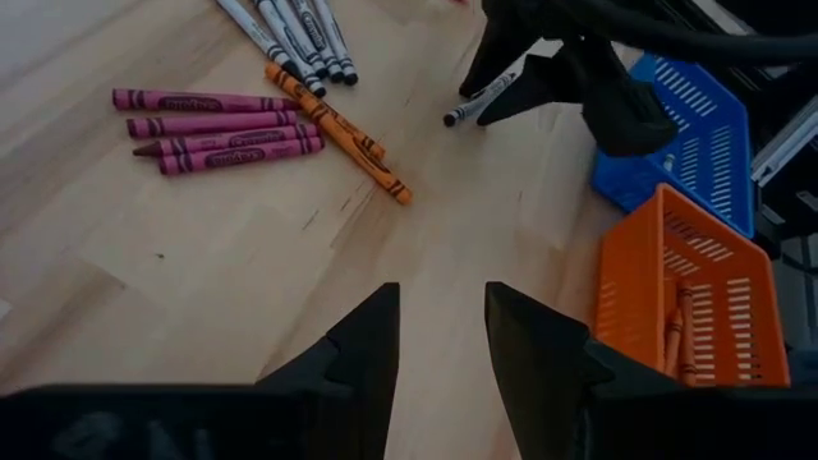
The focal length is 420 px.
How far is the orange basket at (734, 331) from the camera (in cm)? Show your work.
Real size ≈ 12.3 cm
Opposite edges: (600, 284), (772, 284)
Apparent size = 772 - 600 = 172 px
Depth = focal length * real size / apparent size = 420 * 12.3 / 172 = 30.0 cm
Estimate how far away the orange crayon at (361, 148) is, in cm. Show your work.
Real size ≈ 11.0 cm
Opposite edges: (273, 63), (412, 196)
Apparent size = sqrt((412 - 273)^2 + (196 - 63)^2) = 192 px
Depth = focal length * real size / apparent size = 420 * 11.0 / 192 = 24.1 cm
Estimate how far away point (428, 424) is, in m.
0.209
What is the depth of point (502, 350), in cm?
9.3
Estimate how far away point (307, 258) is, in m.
0.212
